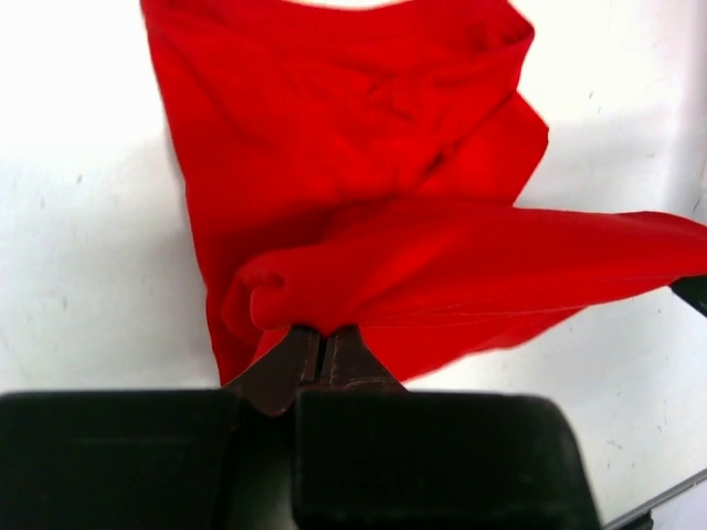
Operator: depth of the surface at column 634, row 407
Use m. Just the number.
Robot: 0.486
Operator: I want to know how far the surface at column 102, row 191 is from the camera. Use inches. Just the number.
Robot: 8.7
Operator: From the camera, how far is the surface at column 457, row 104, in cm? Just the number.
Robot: 27.6
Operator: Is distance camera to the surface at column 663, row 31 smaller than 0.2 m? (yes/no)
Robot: no
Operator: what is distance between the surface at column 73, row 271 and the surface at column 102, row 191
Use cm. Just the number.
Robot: 4.5
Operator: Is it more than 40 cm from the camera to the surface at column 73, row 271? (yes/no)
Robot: no
